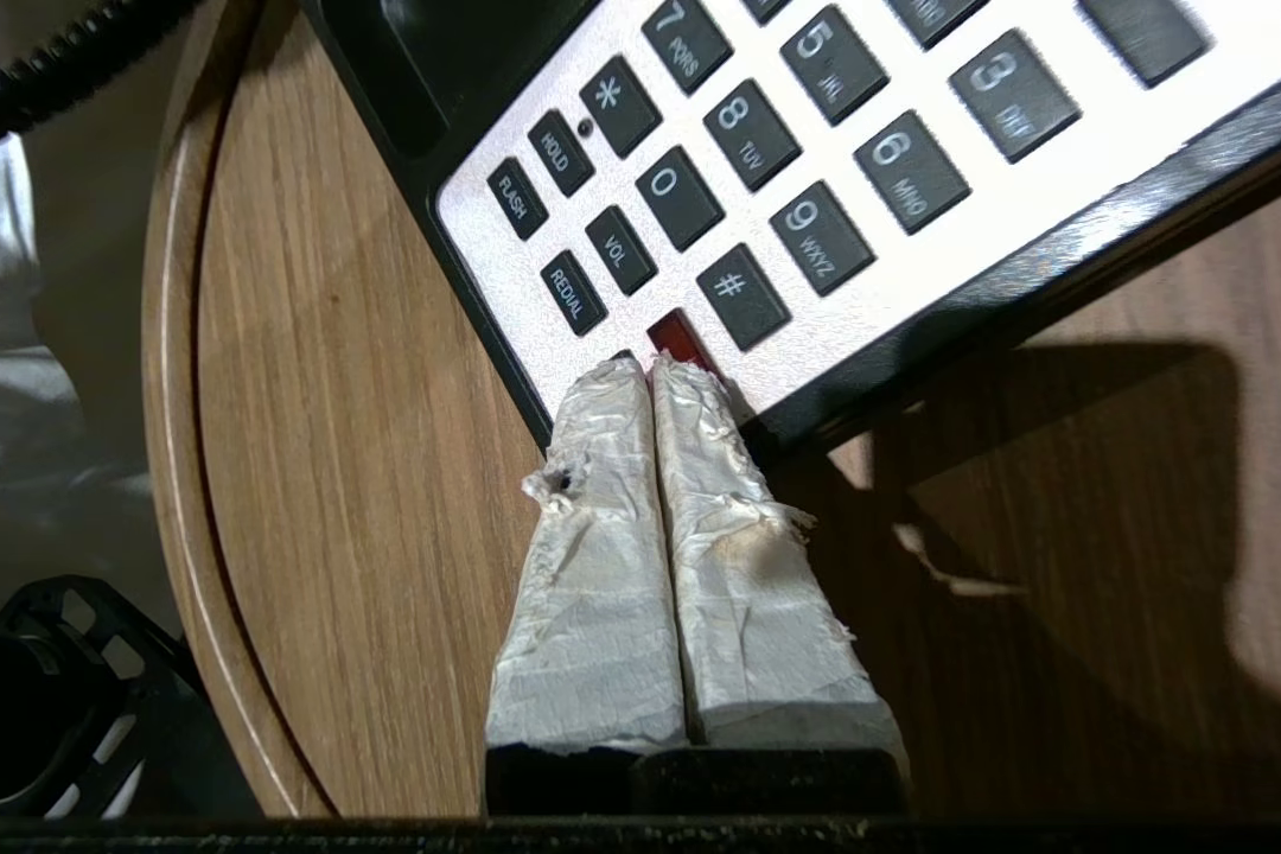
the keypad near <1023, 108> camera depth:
9.8 cm
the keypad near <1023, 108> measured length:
1.5 cm
